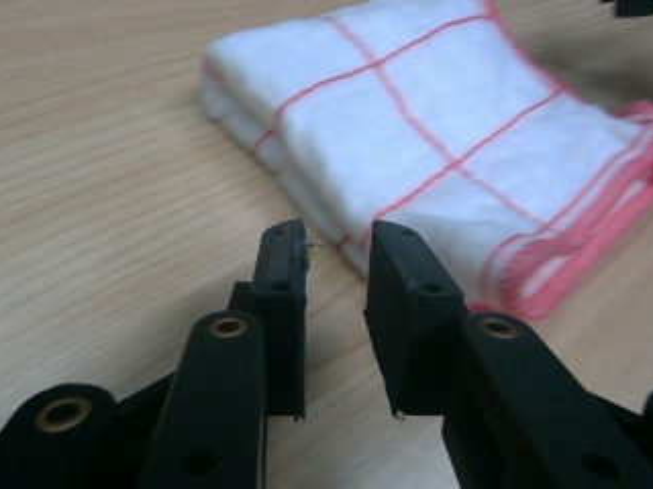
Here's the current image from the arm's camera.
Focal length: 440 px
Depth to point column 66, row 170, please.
13.6 centimeters
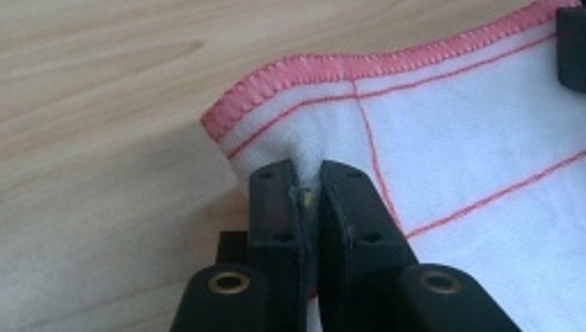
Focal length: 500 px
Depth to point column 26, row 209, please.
12.5 centimeters
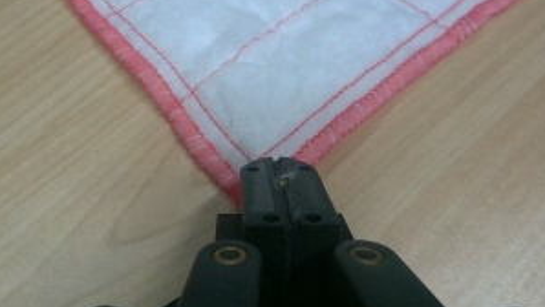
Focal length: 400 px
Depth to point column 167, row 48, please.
13.9 centimeters
